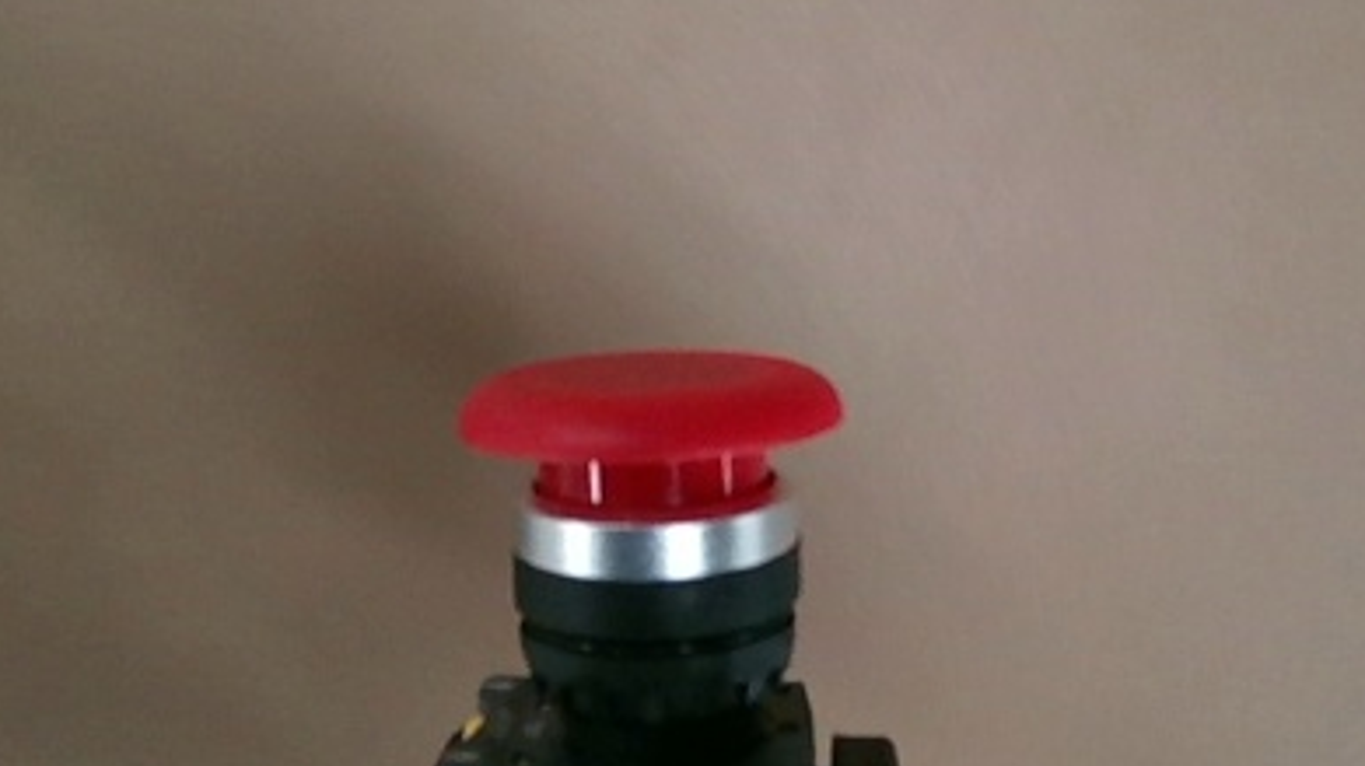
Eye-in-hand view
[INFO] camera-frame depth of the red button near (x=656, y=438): 0.135 meters
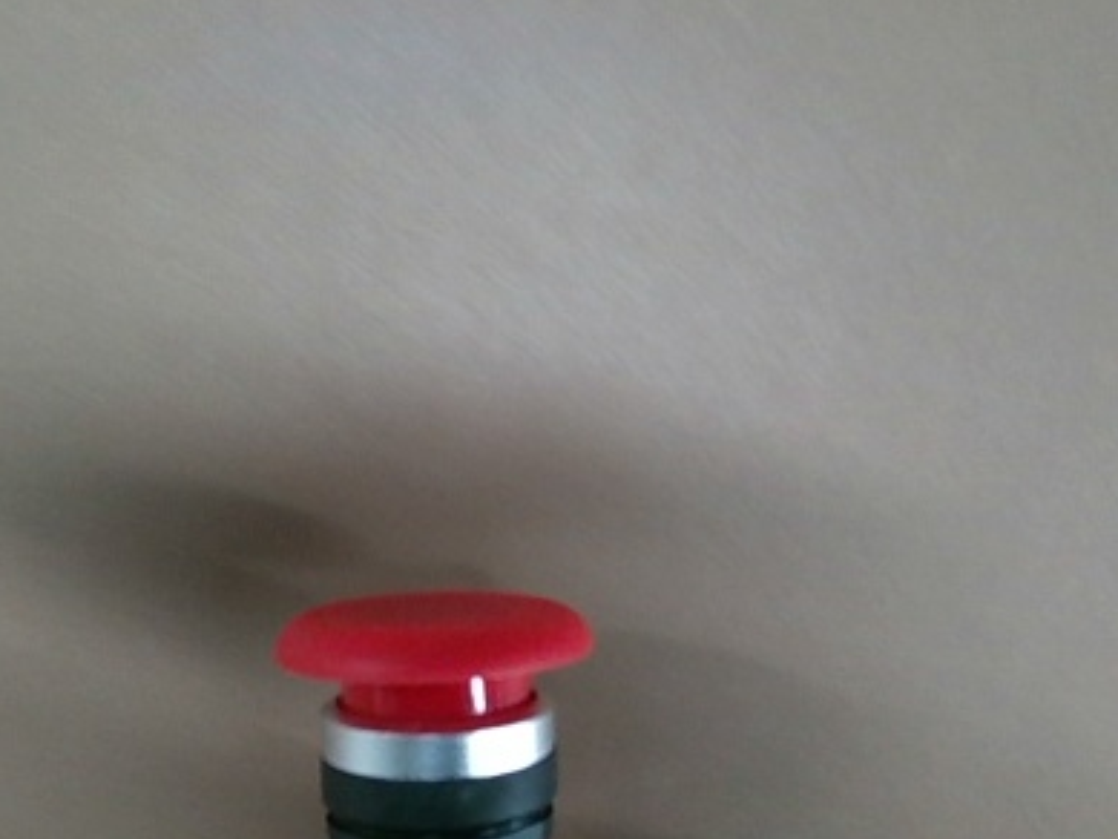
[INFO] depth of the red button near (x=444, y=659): 0.133 meters
